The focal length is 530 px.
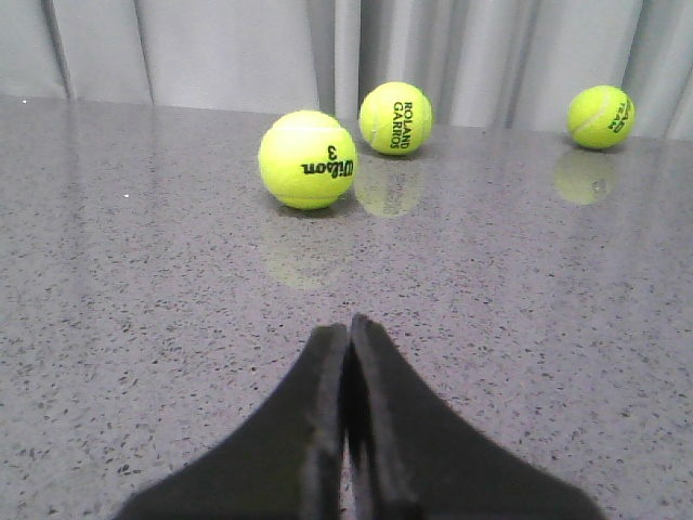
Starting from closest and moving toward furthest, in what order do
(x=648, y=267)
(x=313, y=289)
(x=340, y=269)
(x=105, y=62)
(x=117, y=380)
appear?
(x=117, y=380), (x=313, y=289), (x=340, y=269), (x=648, y=267), (x=105, y=62)

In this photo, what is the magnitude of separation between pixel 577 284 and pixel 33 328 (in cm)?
27.8

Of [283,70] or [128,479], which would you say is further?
[283,70]

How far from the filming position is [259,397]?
0.209 m

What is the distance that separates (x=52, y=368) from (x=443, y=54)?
0.525 metres

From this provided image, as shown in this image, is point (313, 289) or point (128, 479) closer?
point (128, 479)

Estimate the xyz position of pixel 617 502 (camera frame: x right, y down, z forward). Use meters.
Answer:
(0.089, 0.087, 0.177)

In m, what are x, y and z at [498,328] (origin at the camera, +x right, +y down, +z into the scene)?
(0.074, 0.044, 0.260)

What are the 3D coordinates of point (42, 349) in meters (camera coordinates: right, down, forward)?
(-0.129, 0.047, 0.228)

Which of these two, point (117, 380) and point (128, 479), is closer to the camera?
point (128, 479)

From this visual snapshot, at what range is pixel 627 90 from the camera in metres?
0.615

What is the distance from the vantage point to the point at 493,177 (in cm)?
46.5

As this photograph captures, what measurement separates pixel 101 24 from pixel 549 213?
49.8 cm

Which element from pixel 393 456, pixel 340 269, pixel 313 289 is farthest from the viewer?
pixel 340 269

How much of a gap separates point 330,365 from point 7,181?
0.389 metres

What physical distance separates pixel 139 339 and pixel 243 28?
0.439 metres

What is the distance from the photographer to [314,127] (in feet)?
1.123

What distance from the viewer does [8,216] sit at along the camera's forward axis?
33.9cm

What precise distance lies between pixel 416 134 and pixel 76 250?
0.292 m

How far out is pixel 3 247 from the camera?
0.303 metres

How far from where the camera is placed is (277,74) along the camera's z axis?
1.978 ft

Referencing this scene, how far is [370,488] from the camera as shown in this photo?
81 millimetres

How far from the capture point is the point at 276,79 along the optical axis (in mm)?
605
